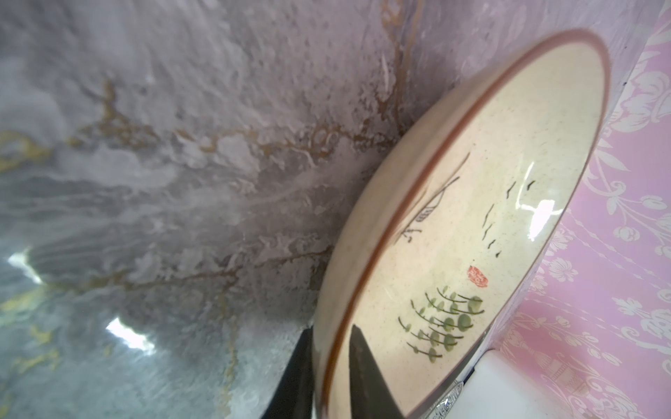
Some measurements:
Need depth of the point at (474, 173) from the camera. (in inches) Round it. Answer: 5
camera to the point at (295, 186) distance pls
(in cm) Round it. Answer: 7
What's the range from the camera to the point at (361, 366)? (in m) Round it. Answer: 0.07
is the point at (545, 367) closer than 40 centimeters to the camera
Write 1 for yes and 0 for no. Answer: 0
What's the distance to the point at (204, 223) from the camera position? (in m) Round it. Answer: 0.06
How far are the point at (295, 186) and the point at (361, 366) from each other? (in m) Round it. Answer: 0.05
